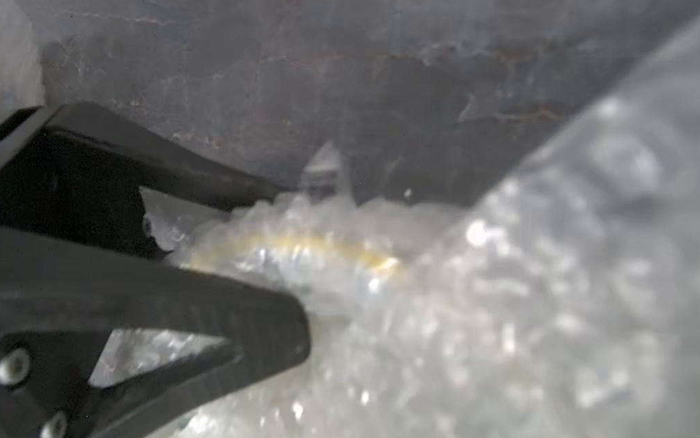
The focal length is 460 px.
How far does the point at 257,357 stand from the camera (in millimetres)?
97

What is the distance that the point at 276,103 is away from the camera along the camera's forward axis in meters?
0.17

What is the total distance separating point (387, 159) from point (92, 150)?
0.276 ft

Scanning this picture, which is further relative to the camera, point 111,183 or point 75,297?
point 111,183

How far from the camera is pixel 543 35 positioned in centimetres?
12.7

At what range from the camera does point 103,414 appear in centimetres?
9.8

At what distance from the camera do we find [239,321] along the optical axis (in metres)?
0.09

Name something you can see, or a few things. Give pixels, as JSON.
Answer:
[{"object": "wrap", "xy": [466, 384]}]

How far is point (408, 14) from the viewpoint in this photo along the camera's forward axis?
0.470 feet

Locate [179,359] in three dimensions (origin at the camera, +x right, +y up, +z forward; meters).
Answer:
(-0.040, -0.031, 0.100)

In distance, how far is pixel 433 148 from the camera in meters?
0.14

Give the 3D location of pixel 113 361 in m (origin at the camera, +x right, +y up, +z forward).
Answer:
(-0.062, -0.035, 0.109)

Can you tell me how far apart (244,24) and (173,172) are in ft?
0.24

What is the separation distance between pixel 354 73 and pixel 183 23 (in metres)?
0.09

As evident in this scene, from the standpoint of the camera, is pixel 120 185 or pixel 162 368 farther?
pixel 120 185

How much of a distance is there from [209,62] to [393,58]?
7.7 cm

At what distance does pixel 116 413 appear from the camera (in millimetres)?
97
